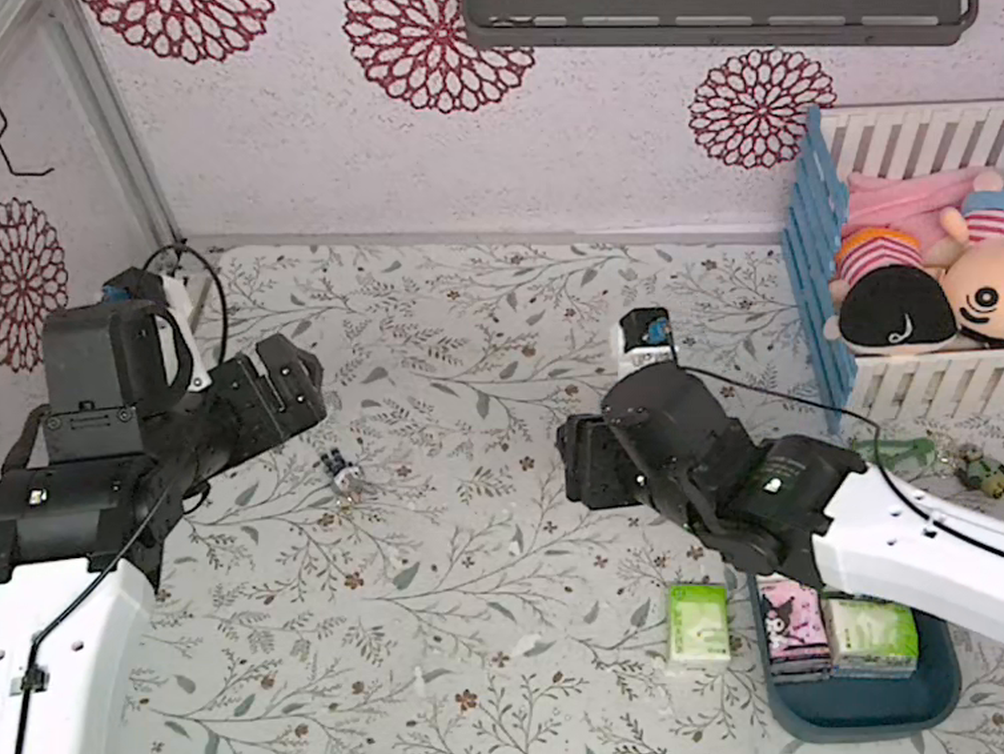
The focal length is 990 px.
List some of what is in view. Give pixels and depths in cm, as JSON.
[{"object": "peach face plush doll", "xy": [999, 252], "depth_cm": 104.2}, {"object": "pink plush doll", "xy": [898, 216], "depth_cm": 113.9}, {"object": "sloth figure keychain", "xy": [990, 476], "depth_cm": 100.9}, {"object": "black-haired plush doll", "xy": [892, 303], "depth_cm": 101.6}]
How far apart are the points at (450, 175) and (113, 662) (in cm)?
82.8
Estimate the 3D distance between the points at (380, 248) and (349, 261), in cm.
4.3
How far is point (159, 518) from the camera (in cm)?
51.5
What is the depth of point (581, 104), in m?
1.138
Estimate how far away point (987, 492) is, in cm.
100.4
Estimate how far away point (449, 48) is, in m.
1.082
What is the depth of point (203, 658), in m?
0.906
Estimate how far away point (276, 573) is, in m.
0.960
